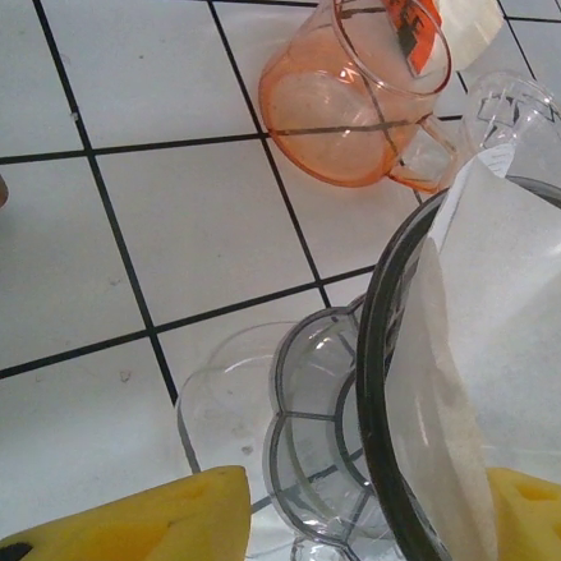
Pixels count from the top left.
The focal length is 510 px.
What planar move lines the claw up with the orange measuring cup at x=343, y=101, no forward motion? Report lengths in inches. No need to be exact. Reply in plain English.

To point right at the orange measuring cup at x=343, y=101, I need to shift 0 in left and 2 in up.

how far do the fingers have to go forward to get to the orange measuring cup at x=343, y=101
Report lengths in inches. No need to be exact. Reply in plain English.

The orange measuring cup at x=343, y=101 lies ahead of the gripper tips, along the gripper axis, by 12 in.

